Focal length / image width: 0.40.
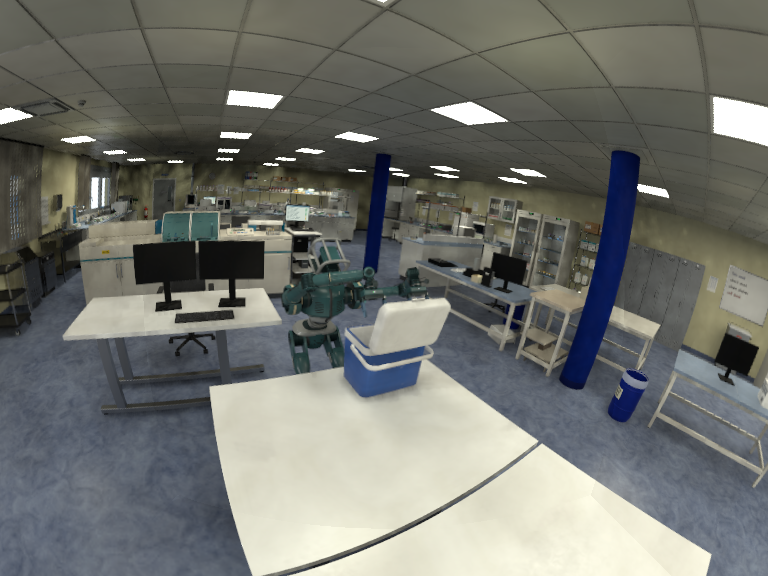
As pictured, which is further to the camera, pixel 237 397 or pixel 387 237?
pixel 387 237

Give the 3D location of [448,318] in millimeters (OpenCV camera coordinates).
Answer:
(1006, 475, 4690)

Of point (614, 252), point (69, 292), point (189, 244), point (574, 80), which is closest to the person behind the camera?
point (574, 80)

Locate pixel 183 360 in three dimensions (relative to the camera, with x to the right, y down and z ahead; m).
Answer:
(-2.024, 0.732, 2.577)

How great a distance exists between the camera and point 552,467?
103.3 cm

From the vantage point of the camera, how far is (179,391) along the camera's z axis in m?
2.137

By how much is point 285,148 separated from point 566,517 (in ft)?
24.485

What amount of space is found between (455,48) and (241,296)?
7.896ft

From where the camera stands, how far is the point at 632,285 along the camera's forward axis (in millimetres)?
4964

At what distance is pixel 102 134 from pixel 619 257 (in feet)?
24.253

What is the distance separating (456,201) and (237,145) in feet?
23.217

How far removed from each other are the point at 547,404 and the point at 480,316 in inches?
94.93

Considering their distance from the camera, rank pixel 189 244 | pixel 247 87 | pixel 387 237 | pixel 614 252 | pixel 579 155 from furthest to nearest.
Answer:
1. pixel 387 237
2. pixel 579 155
3. pixel 614 252
4. pixel 247 87
5. pixel 189 244

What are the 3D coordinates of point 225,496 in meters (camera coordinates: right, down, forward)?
(-0.939, 1.235, 1.350)

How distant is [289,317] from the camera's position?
3.997m

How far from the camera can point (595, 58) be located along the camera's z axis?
3.296 feet

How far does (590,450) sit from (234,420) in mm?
2680

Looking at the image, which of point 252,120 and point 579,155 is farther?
point 252,120

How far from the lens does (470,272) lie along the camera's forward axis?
14.303 ft

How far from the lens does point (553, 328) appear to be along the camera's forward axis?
473.4 centimetres

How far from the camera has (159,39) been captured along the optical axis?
1.065 meters

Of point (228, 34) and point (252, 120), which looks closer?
point (228, 34)

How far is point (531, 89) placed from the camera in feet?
5.560
